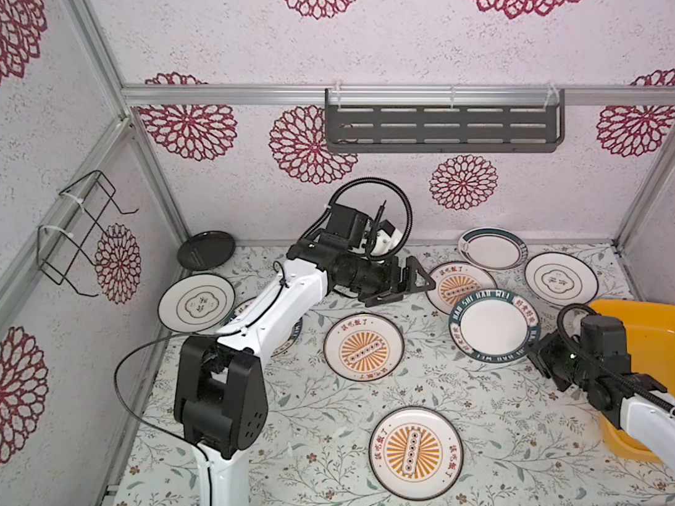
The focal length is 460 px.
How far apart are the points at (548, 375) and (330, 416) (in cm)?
42.9
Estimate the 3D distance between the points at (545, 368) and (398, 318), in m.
0.387
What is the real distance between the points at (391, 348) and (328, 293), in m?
0.380
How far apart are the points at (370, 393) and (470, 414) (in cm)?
21.1
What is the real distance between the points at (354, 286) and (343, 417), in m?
0.307
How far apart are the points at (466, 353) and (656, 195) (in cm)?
67.4
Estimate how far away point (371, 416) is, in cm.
93.2
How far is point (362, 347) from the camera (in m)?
1.029
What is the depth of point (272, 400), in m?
0.955
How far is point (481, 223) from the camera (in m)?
1.263
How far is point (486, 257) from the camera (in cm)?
120.3
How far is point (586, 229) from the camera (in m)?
1.270
